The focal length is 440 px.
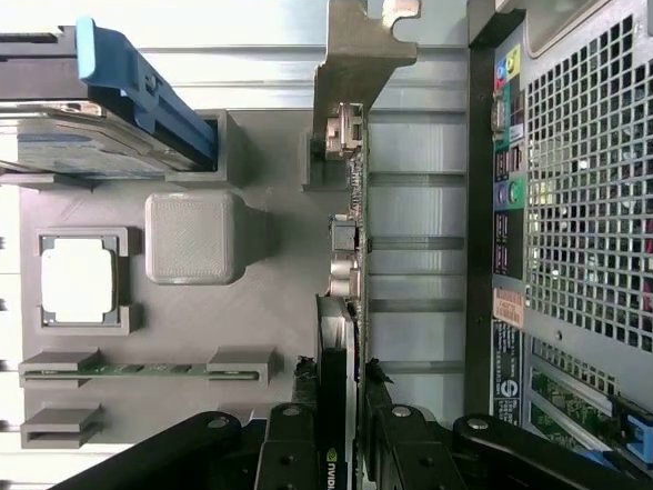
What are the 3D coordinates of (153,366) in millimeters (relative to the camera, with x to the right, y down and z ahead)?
(-107, 75, 267)

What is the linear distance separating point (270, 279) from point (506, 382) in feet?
0.513

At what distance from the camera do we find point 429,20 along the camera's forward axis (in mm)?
273

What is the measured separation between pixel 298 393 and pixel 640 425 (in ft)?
0.351

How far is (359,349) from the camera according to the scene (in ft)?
0.439

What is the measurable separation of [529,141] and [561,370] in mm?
112

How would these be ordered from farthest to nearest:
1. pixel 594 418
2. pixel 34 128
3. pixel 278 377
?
pixel 278 377, pixel 594 418, pixel 34 128

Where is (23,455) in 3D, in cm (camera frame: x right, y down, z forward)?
(-20.0, 13.9, 28.2)

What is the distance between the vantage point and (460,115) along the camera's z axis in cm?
27.5

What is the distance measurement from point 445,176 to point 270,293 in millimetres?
133

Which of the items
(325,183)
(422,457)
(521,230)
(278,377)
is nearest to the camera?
(422,457)

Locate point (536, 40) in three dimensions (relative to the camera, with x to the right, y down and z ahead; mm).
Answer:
(101, -98, 210)

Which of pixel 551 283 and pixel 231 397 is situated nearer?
pixel 551 283

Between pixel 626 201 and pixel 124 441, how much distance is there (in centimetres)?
29.6

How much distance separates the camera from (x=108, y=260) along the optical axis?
255 mm

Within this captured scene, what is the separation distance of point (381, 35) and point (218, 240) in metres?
0.073

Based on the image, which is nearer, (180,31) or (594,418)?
(594,418)

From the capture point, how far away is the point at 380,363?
0.922ft

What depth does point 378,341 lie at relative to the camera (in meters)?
0.280

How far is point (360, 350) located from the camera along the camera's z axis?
0.134 metres

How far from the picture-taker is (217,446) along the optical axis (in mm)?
93

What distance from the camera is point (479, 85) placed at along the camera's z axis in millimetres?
257

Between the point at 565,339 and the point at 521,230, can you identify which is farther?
the point at 521,230
